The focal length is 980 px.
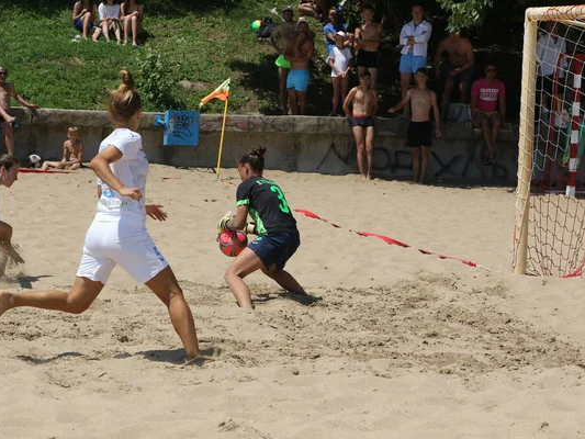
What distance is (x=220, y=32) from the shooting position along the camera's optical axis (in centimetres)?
1892

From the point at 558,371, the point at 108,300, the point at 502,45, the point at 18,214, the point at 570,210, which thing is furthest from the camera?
the point at 502,45

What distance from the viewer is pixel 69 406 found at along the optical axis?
483 cm

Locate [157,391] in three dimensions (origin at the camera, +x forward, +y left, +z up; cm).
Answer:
(513, 71, -90)

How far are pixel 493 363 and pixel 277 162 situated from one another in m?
9.79

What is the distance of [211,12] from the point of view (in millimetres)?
19669

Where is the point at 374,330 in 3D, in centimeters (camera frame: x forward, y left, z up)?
(693, -58, -79)

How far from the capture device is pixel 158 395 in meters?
5.05

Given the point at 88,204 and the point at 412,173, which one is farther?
the point at 412,173

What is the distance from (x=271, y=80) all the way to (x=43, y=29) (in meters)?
4.56

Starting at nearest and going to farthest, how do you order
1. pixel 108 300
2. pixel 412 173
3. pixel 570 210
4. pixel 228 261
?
1. pixel 108 300
2. pixel 228 261
3. pixel 570 210
4. pixel 412 173

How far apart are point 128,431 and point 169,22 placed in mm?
15456

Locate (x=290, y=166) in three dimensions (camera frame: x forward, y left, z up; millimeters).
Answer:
(15586, 35, 849)

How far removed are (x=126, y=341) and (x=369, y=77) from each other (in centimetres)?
943

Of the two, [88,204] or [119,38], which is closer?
[88,204]

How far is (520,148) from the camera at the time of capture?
9.01m

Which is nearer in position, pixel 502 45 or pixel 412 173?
pixel 412 173

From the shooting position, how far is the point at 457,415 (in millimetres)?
4884

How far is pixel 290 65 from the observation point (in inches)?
623

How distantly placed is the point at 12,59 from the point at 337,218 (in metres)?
7.80

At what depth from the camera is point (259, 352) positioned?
19.9 feet

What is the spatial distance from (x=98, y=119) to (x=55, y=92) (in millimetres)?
1481

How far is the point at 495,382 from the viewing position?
556 cm
